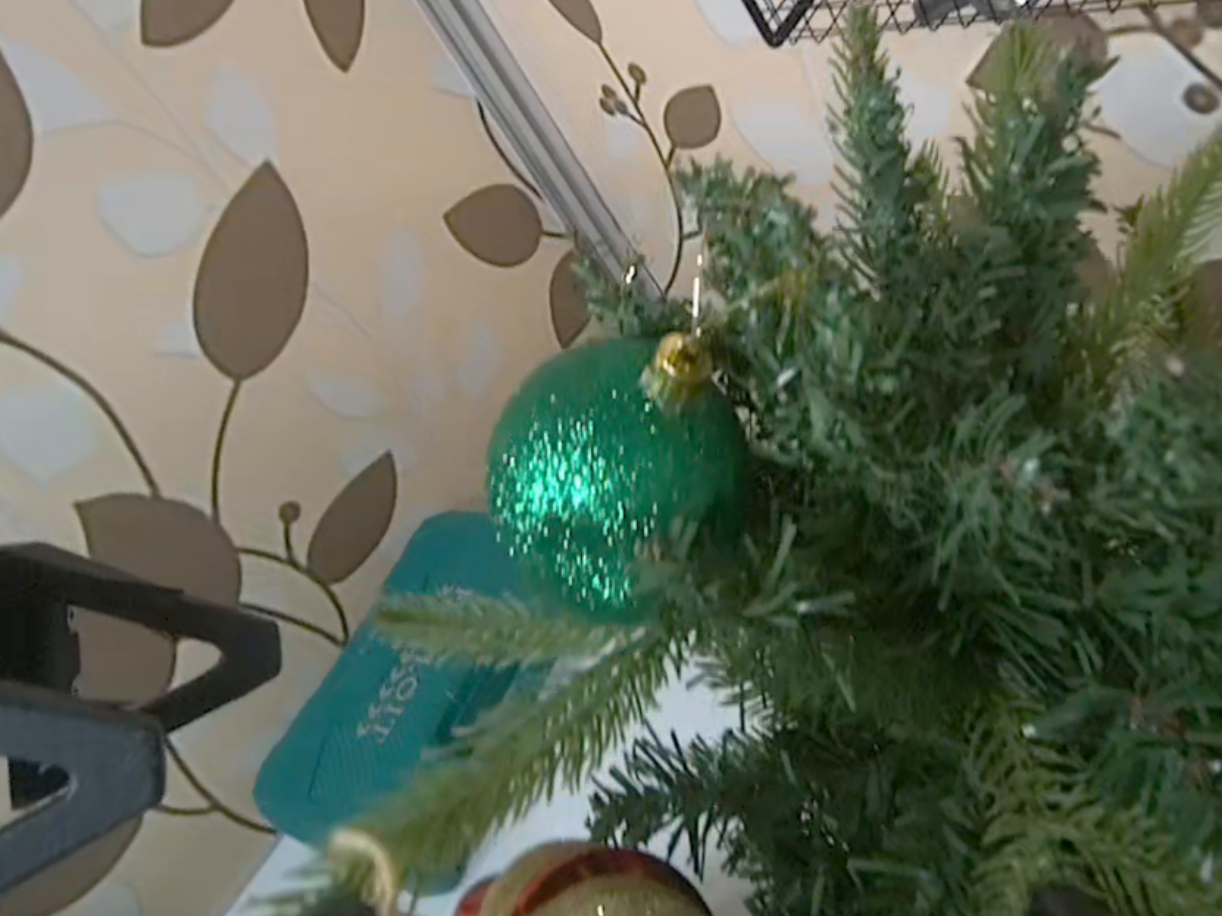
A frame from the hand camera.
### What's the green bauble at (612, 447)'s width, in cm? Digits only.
5

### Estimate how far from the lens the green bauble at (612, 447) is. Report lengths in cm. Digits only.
19

